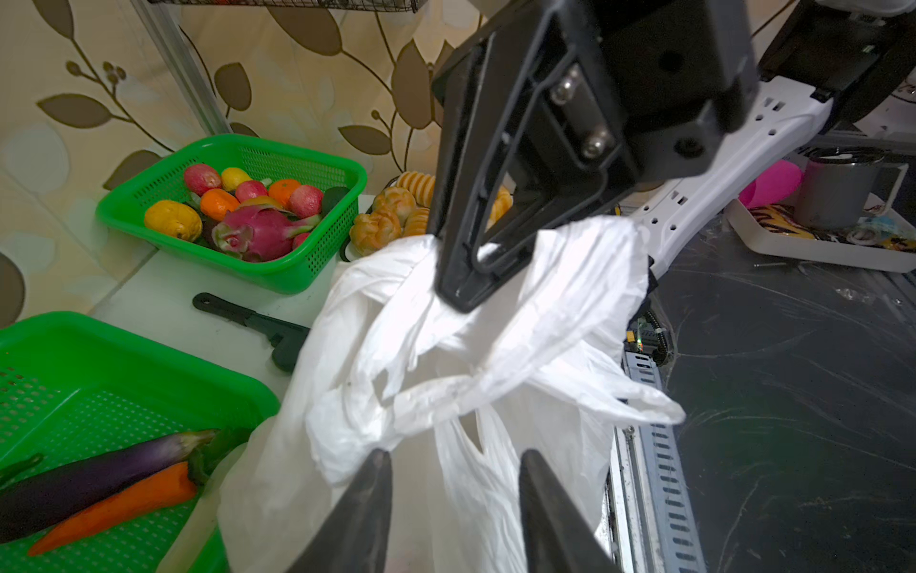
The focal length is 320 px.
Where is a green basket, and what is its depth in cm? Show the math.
Pixel: (265, 158)
Edges: (152, 166), (345, 237)
Size in pixels = √((345 - 152)² + (237 - 166)²) = 206 px
Physical size ≈ 36.2 cm
Distance from the camera = focal length × physical size / size in pixels = 320 × 36.2 / 206 = 56.2 cm
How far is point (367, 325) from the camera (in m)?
0.102
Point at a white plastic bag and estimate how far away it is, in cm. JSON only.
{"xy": [402, 365], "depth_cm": 9.6}
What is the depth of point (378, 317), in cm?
9.2
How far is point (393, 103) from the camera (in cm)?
60.2
